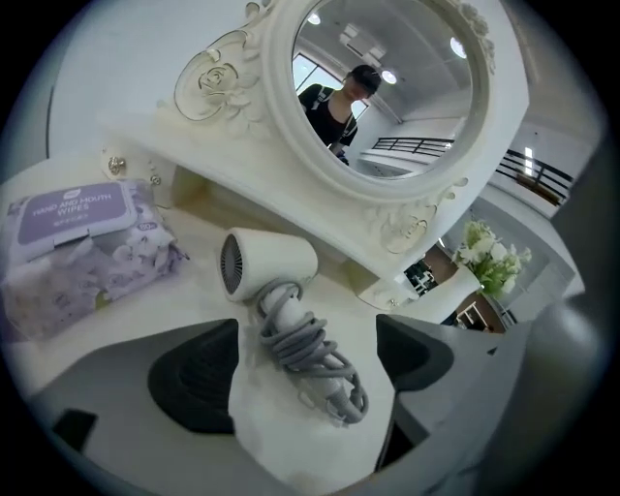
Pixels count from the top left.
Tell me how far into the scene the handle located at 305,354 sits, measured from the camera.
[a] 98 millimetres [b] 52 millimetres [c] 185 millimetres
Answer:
a
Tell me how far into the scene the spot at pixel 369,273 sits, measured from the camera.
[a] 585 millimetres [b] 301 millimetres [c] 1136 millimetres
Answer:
b
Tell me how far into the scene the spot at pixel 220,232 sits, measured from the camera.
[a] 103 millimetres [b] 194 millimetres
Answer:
b
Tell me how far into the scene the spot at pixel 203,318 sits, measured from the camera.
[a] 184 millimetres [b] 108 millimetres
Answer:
b
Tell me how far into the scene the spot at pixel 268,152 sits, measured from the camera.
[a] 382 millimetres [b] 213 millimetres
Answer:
b
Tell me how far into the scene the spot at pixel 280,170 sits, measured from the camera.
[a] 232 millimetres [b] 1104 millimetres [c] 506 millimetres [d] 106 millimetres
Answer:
a
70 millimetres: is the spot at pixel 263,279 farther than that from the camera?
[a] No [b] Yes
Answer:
b
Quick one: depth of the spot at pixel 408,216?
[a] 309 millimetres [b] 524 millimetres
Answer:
a
